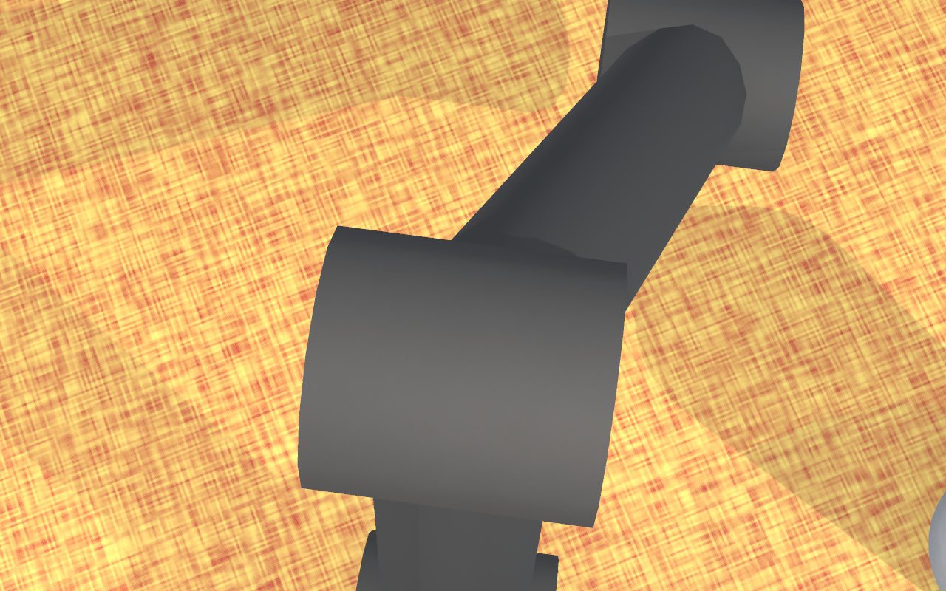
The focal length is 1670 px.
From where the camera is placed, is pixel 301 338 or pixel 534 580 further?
pixel 301 338

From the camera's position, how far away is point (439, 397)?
397 mm

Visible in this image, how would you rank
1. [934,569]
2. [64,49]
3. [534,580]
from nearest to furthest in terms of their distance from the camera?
[534,580] → [934,569] → [64,49]

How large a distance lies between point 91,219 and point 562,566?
0.283 m

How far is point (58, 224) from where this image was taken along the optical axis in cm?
81.6

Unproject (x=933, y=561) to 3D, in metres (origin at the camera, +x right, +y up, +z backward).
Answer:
(0.211, -0.122, -0.766)

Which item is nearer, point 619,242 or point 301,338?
point 619,242

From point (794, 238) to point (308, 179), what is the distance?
0.784 feet

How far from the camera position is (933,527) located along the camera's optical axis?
0.768m

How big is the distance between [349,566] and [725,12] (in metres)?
0.309

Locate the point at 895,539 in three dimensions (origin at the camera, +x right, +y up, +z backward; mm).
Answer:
(195, -113, -773)

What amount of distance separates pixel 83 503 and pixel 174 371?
7.4 centimetres

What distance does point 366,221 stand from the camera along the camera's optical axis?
0.816 meters

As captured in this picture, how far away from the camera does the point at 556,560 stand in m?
0.644

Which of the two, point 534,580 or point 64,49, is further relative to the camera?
point 64,49

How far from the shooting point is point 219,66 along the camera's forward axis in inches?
33.02

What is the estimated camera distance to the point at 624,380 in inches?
31.26

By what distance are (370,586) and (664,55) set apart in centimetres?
22.3

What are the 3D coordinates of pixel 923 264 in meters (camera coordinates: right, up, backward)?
(0.218, 0.015, -0.810)

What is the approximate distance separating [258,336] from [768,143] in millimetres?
280

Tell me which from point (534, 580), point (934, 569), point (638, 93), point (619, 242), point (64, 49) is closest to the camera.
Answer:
point (619, 242)

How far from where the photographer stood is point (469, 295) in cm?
40.3

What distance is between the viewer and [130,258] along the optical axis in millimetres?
811
